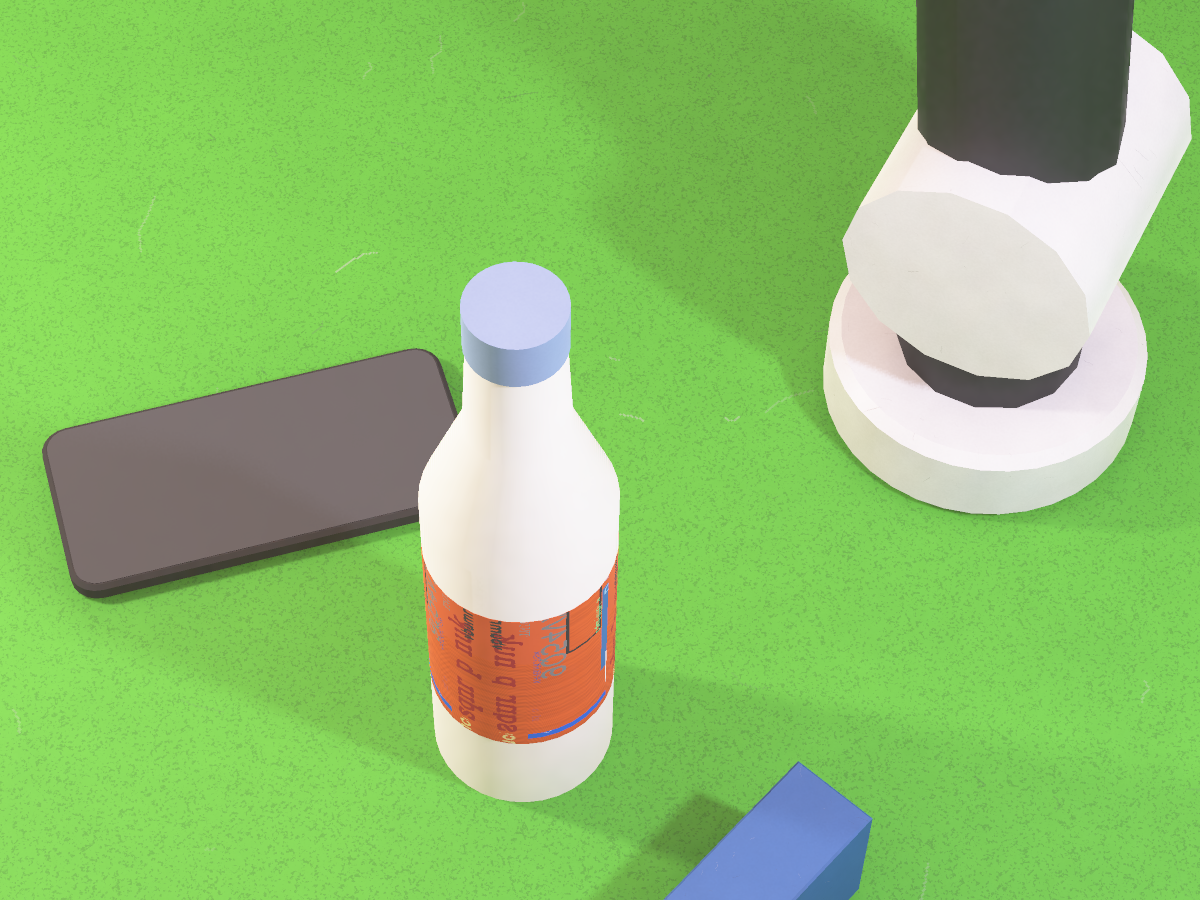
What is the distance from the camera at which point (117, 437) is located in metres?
1.018

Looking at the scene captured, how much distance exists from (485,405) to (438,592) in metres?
0.091

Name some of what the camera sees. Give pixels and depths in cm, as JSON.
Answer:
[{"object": "bottle", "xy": [520, 552], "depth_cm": 82.7}]

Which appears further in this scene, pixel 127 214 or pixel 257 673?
pixel 127 214

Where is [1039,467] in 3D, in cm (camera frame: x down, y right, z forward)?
(0.6, 15.2, 98.8)

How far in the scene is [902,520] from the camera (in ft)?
3.320

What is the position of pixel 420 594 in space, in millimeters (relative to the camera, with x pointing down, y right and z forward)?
(50, -62, 992)

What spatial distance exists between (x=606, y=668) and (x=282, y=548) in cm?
14.7

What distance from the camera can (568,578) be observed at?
83.9cm

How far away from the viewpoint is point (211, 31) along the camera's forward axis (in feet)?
3.739

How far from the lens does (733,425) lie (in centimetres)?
103.4

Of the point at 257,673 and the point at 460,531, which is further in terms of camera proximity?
the point at 257,673

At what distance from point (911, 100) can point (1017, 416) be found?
7.13 inches

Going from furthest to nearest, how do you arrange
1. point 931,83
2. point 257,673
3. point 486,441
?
point 257,673 → point 931,83 → point 486,441

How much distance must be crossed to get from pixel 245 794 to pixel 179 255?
23.0 centimetres

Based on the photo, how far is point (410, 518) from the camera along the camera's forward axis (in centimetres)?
100.4

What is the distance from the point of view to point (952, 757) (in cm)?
95.8

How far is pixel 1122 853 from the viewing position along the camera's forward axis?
0.939 m
